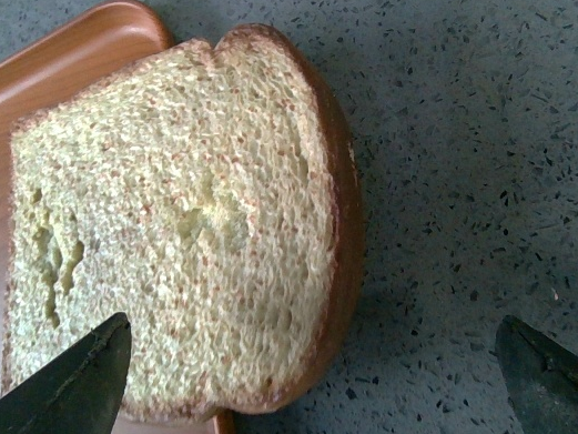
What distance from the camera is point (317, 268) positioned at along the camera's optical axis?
9.9 centimetres

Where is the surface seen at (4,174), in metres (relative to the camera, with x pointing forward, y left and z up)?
(0.208, 0.137, 0.020)

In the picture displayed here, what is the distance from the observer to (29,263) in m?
0.148

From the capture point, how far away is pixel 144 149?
12.9 cm

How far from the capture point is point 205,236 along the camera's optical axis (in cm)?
11.5

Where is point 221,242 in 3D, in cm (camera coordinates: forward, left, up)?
(11.2, 1.7, -0.7)

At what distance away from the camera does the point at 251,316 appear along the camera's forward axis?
105 millimetres

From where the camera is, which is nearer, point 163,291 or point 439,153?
point 163,291

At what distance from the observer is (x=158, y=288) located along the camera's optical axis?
0.120 meters

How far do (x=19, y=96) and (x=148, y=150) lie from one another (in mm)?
129

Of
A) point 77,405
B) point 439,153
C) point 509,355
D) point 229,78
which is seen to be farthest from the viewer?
point 439,153

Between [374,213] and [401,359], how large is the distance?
46 millimetres

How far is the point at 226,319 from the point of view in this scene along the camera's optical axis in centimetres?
10.8

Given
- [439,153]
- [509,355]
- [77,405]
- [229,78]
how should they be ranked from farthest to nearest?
[439,153] > [229,78] > [509,355] > [77,405]

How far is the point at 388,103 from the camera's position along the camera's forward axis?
0.149 meters

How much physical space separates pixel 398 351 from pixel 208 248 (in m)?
0.066

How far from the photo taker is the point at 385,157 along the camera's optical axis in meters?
0.146

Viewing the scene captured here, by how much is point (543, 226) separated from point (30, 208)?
16.5cm

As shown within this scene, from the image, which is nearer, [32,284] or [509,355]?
[509,355]

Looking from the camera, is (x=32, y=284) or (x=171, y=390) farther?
(x=32, y=284)

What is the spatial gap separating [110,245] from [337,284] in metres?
0.072

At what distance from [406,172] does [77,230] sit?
10.7cm

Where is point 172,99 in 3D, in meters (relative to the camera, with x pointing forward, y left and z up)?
(0.128, 0.034, 0.034)
